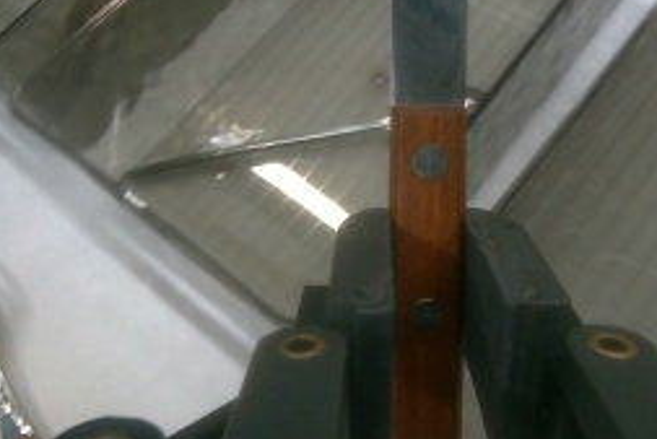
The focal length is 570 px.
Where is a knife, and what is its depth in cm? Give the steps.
Position in the image: (429, 203)
Endpoints: (390, 214), (463, 216)
Size in pixels = √((463 - 390)² + (216 - 214)²) = 73 px
Real size ≈ 1.1 cm
Depth = focal length × real size / size in pixels = 570 × 1.1 / 73 = 8.6 cm
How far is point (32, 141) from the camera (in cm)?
30.1
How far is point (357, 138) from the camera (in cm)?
28.0
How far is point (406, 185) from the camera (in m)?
0.085
